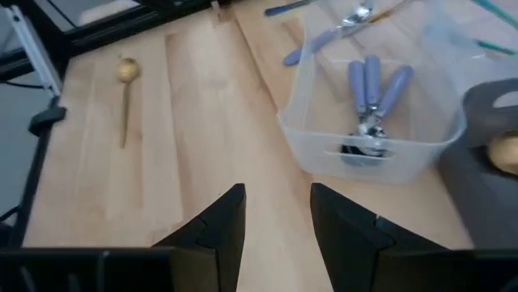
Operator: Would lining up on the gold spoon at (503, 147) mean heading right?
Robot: Yes.
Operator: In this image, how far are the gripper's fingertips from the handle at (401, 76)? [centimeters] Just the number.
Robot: 27.8
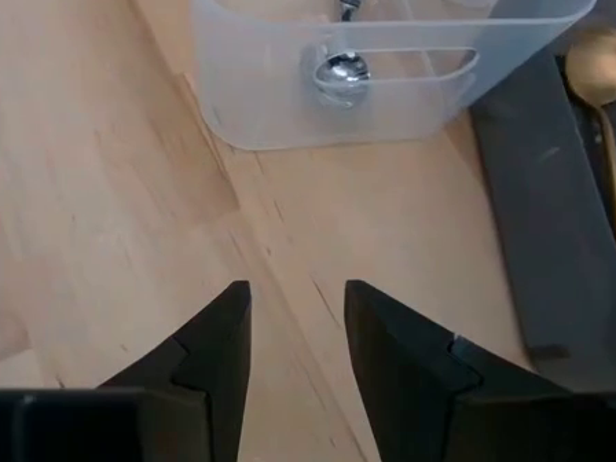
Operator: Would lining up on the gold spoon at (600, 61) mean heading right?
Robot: Yes.
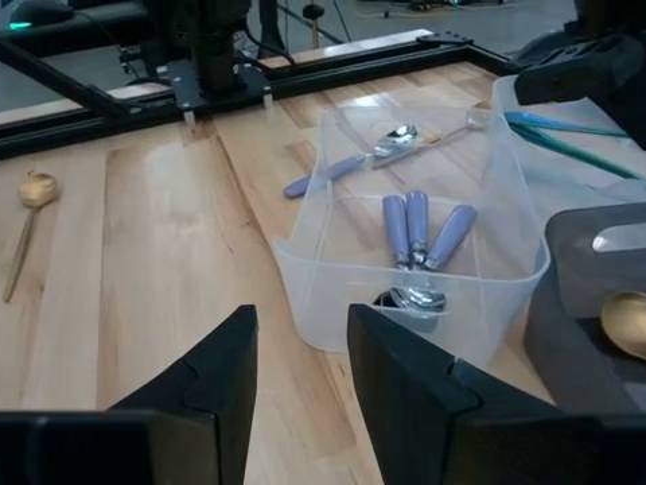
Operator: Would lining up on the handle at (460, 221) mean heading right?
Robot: Yes.
